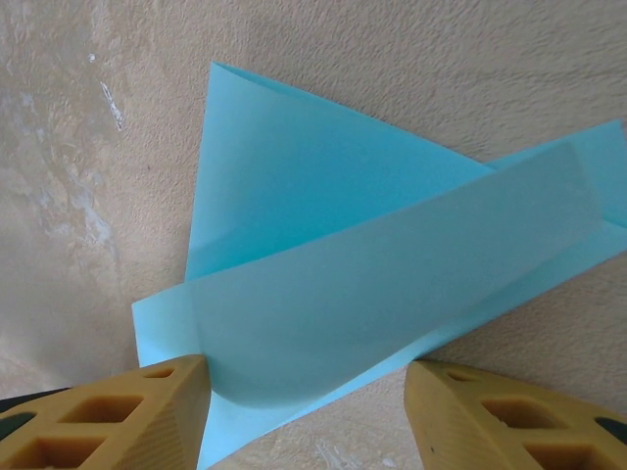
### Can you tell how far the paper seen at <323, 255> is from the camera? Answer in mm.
81 millimetres.

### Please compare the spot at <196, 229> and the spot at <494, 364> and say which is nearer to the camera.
The spot at <494, 364>.

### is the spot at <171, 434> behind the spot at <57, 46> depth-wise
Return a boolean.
False

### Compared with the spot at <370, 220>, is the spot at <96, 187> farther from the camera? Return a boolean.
True

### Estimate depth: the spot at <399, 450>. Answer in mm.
102 millimetres.

